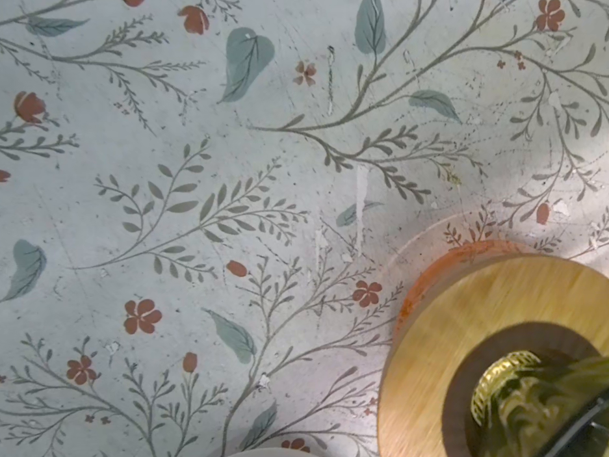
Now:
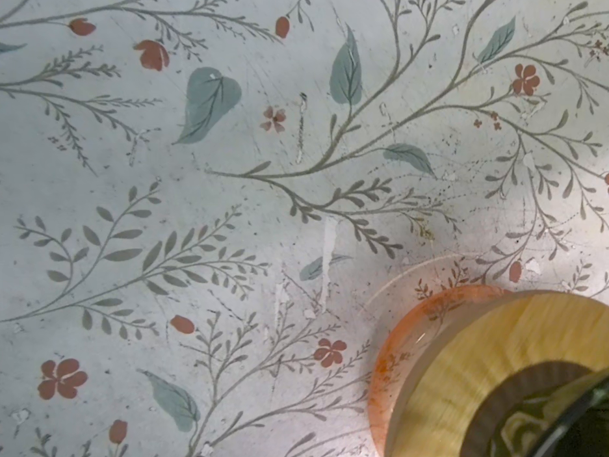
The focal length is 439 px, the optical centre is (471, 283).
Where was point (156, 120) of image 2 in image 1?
[202, 81]
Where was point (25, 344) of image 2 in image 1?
[110, 286]
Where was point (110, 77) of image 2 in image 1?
[160, 44]
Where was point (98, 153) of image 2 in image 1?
[155, 115]
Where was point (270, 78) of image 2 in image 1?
[299, 34]
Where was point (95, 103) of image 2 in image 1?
[150, 68]
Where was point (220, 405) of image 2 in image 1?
[273, 340]
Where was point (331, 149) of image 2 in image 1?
[359, 99]
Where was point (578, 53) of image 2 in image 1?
out of view
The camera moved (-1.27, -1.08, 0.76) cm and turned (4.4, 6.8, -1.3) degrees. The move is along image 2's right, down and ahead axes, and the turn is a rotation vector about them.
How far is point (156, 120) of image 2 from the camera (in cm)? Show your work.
In image 1: (202, 81)
Lens distortion: small, but non-square pixels can throw off triangulation
Estimated depth ≈ 18.2 cm
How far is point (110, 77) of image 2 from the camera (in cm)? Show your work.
In image 1: (160, 44)
Lens distortion: small, but non-square pixels can throw off triangulation
Estimated depth ≈ 17.6 cm
